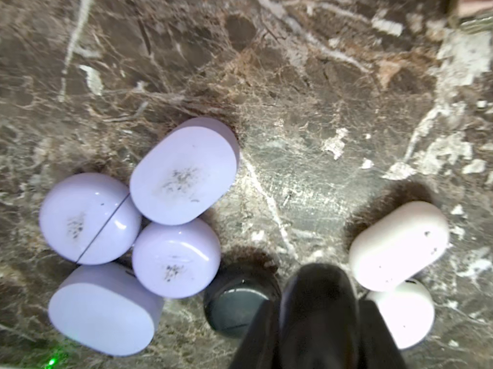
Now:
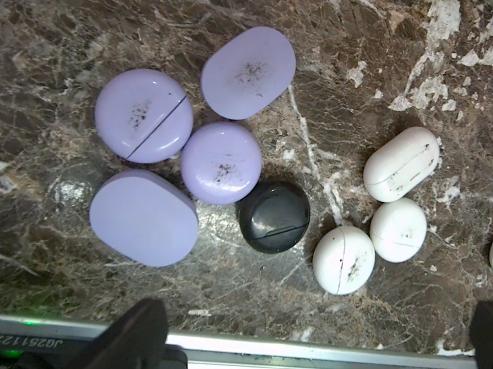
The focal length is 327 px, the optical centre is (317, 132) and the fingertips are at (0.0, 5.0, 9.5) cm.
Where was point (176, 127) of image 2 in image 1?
[115, 234]
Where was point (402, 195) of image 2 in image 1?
[398, 283]
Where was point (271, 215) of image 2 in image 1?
[230, 310]
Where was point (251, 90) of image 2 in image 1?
[185, 197]
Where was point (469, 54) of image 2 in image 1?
out of view
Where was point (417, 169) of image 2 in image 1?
[413, 261]
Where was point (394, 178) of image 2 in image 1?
[382, 270]
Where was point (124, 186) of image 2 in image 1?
[73, 292]
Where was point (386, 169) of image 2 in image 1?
[372, 259]
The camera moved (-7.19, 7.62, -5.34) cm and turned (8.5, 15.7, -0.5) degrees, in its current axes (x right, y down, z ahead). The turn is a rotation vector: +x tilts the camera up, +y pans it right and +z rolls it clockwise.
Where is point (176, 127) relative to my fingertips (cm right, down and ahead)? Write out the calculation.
Same point in image 1: (115, 234)
Lens distortion: small
Corrected for the turn = (115, 234) rotated by (-8.5, -15.7, 0.5) degrees = (-64, 325)
Shift in x = -64 - 176 = -240 px
Pixels from centre = -64 - 317 = -381 px
Depth = (focal length * move right - pixels from centre * move ahead) / shift = (327 * (-7.19) - (-381) * (-5.34)) / (-240) = (-2351.13 - 2034.54) / (-240) = -4385.67 / (-240) = 18.3 cm
Right of the camera = (x - centre x) * depth / focal length = (176 - 317) * 18.3 / 327 = -7.9 cm
Down from the camera = (y - centre y) * depth / focal length = (127 - 132) * 18.3 / 327 = -0.3 cm
Offset = (right, down, depth) - fingertips = (-7.9, -0.3, 18.3) - (0.0, 5.0, 9.5) = (-7.9, -5.3, 8.8) cm
Would the fingertips close on that exact spot? no
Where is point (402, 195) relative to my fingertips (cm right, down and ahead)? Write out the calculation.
Same point in image 1: (398, 283)
Lens distortion: small
Corrected for the turn = (398, 283) rotated by (-8.5, -15.7, 0.5) degrees = (308, 341)
Shift in y = 341 - 195 = 146 px
Pixels from centre = 341 - 132 = 209 px
Depth = (focal length * move down - pixels from centre * move ahead) / shift = (327 * 7.62 - 209 * (-5.34)) / 146 = (2491.74 - (-1116.06)) / 146 = 3607.8 / 146 = 24.7 cm
Right of the camera ~ 6.4 cm
Down from the camera ~ 4.4 cm
Offset = (right, down, depth) - fingertips = (6.4, 4.4, 24.7) - (0.0, 5.0, 9.5) = (6.4, -0.6, 15.2) cm
Would the fingertips close on that exact spot? no
